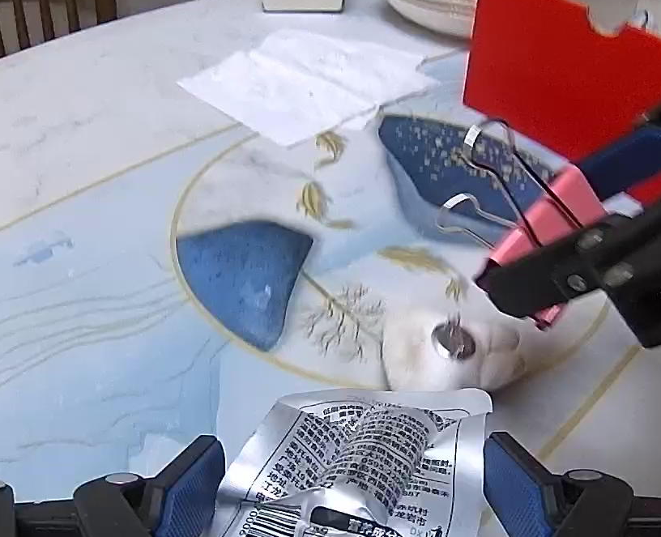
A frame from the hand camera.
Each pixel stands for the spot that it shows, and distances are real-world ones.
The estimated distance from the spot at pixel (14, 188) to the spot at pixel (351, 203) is 22.0 cm.
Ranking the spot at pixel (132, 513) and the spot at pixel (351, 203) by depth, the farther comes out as the spot at pixel (351, 203).
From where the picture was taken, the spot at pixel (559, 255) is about 15.9 cm away.
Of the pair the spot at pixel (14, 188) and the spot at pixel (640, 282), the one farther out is the spot at pixel (14, 188).
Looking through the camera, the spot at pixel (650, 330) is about 11.6 cm away.
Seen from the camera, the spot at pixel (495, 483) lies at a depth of 12.7 cm.
